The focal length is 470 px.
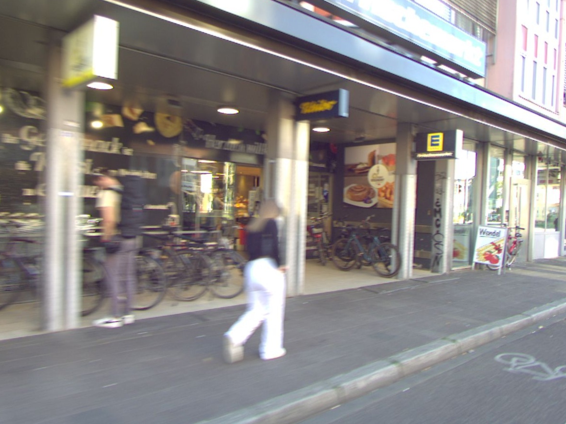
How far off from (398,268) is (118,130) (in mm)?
5898

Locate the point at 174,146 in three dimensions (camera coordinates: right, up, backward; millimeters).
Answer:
(-2104, 1226, -9046)

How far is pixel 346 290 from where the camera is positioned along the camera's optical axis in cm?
792

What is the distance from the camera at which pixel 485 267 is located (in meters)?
12.0

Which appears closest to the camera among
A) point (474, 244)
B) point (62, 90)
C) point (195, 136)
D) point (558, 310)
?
point (62, 90)

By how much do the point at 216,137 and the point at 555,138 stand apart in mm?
8567

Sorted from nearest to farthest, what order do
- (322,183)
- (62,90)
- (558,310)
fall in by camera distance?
(62,90), (558,310), (322,183)

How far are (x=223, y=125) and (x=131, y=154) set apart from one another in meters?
2.29

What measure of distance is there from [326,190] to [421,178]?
250cm

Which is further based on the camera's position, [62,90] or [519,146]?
[519,146]

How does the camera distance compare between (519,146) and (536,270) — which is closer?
(536,270)

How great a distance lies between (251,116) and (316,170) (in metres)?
4.18

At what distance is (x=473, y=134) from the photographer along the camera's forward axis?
1154cm

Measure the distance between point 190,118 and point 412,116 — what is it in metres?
4.32

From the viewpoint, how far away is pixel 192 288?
7.22 meters

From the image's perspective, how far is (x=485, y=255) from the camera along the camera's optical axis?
11719 millimetres

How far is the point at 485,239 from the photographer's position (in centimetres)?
1181

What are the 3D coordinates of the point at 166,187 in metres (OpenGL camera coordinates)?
(-2.28, 0.47, -9.03)

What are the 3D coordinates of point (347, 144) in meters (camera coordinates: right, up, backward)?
(1.61, 1.67, -12.58)

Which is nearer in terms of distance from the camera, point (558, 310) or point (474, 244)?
point (558, 310)

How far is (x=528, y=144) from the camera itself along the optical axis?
14.5 m

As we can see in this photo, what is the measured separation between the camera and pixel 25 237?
211 inches

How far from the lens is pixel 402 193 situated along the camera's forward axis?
9.69m
